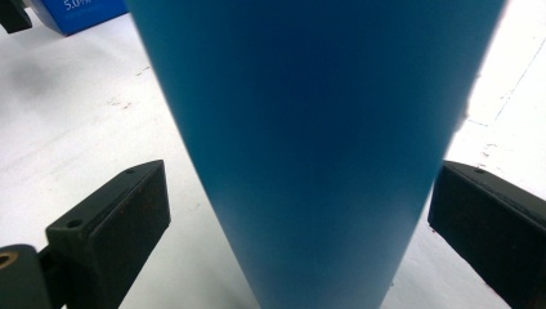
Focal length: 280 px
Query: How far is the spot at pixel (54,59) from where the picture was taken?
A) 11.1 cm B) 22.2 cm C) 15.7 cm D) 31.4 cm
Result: D) 31.4 cm
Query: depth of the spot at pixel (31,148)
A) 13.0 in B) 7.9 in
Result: B) 7.9 in
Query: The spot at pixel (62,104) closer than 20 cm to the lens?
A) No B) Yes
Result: A) No
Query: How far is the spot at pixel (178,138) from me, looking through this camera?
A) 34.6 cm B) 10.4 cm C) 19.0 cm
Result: C) 19.0 cm
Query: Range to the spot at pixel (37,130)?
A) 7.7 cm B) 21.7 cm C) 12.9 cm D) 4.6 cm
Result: B) 21.7 cm
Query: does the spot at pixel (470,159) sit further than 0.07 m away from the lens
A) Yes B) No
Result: A) Yes
